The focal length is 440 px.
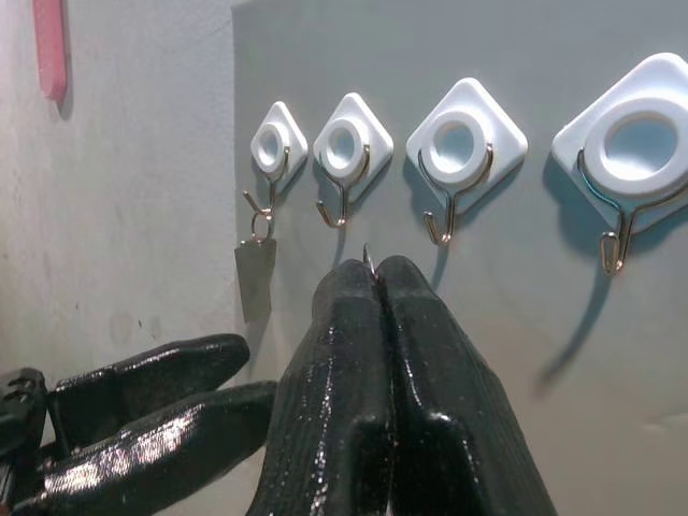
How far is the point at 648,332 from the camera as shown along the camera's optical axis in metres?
0.13

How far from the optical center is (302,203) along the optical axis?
0.24 m

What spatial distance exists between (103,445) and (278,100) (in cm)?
18.9

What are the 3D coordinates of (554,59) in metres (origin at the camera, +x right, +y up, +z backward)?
(0.069, 0.064, -0.143)

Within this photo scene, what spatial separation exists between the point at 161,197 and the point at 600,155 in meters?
0.34

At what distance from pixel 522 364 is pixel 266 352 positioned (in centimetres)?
17.2

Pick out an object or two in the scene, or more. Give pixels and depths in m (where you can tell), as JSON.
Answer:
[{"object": "pink strip", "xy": [48, 48], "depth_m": 0.538}, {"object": "key ring", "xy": [370, 261]}]

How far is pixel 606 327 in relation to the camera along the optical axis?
0.14 m

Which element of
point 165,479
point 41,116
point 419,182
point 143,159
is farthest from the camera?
point 41,116

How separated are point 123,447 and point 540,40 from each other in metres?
0.18

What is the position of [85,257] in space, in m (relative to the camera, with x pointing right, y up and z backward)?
(-0.336, -0.005, -0.570)

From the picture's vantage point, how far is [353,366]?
0.06 meters

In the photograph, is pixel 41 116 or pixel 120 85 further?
pixel 41 116

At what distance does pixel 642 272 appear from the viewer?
0.13 m

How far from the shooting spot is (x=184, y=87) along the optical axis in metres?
0.33

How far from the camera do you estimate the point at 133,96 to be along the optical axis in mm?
398

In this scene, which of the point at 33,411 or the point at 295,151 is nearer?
the point at 33,411

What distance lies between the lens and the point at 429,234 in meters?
0.18
